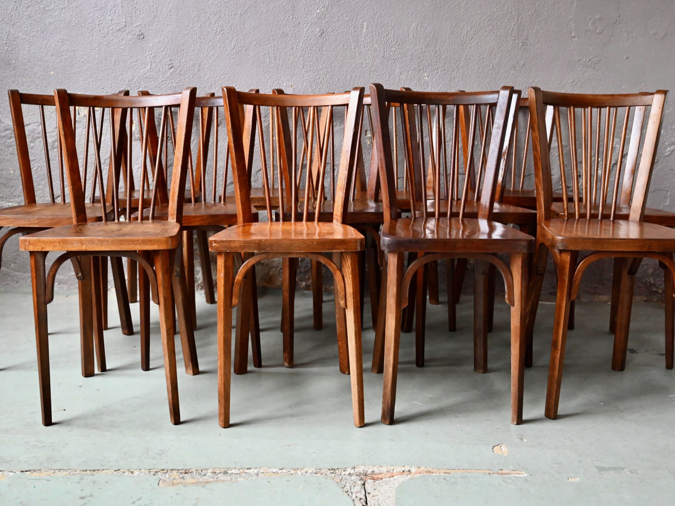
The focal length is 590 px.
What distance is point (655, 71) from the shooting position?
9.39 ft

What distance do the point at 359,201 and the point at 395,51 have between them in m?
0.88

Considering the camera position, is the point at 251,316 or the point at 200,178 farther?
the point at 200,178

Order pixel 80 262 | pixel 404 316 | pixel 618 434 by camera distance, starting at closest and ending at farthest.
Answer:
1. pixel 618 434
2. pixel 80 262
3. pixel 404 316

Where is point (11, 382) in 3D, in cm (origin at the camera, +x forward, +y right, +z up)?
(191, -105, -42)

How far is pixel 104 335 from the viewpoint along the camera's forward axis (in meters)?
2.47

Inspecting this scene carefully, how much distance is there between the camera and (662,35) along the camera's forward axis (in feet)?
9.31

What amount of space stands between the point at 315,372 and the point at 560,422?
31.4 inches

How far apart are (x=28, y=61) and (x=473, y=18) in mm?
2243

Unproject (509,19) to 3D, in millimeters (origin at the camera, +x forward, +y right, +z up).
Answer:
(2886, 839, 1143)

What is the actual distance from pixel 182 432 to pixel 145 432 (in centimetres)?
9

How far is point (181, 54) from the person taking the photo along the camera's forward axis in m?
2.97

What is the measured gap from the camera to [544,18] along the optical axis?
2874 mm

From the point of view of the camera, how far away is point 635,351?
2265mm

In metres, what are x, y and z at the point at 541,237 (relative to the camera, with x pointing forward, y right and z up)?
(1.86, 0.64, 0.05)

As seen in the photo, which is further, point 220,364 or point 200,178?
point 200,178

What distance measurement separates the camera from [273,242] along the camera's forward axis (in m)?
1.55

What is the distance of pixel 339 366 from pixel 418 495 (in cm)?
77

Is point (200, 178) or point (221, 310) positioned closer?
point (221, 310)

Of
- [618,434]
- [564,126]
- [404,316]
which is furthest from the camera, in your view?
[564,126]

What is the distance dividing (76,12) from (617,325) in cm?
286

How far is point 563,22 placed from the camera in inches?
113

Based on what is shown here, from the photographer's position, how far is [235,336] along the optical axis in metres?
1.97
